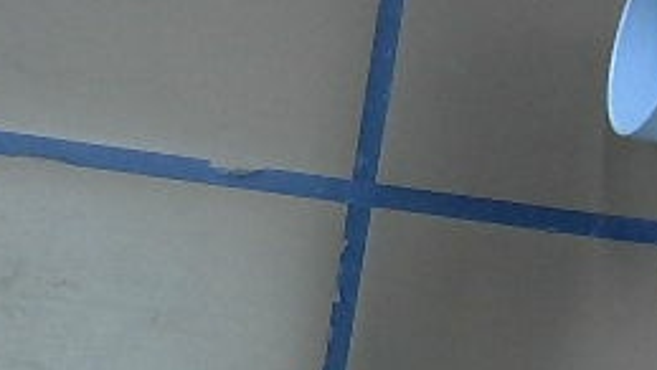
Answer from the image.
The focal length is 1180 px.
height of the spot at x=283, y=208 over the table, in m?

Around 0.000 m

